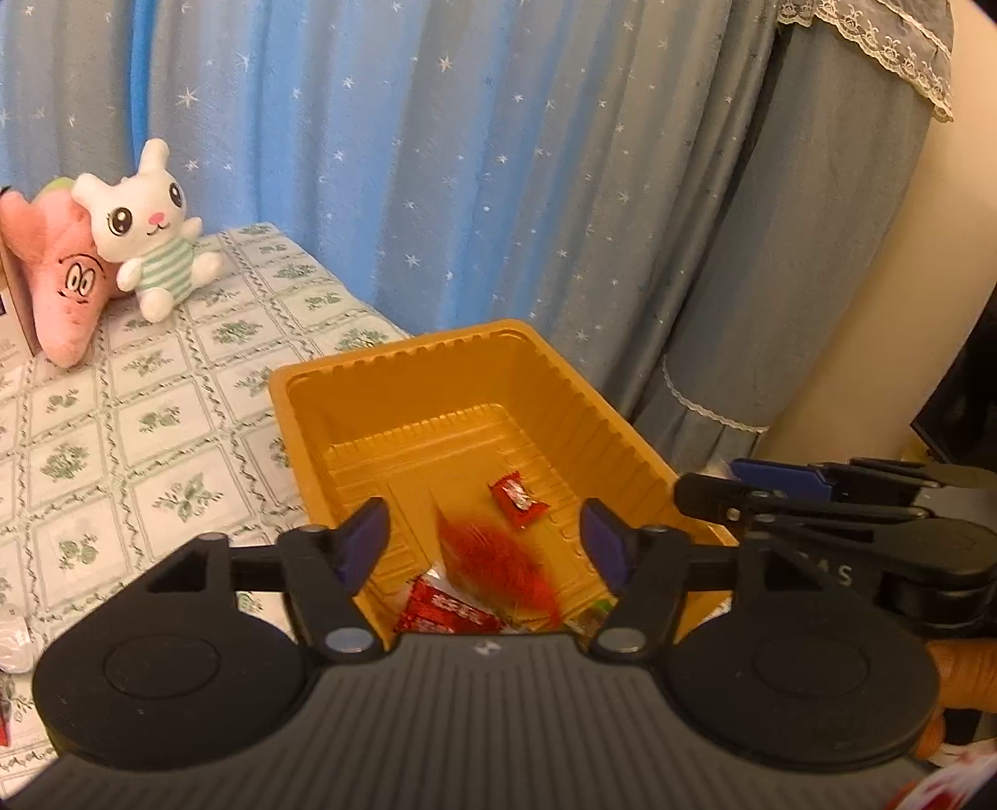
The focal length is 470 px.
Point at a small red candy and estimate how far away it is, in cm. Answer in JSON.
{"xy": [516, 493], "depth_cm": 31.3}
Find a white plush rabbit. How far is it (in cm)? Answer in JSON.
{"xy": [148, 231], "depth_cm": 35.9}
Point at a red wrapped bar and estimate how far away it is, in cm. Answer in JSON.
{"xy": [441, 613], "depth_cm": 22.2}
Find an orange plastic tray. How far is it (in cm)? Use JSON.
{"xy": [405, 354], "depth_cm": 33.8}
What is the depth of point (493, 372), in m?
0.387
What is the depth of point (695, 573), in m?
0.082
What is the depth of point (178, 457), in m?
0.297
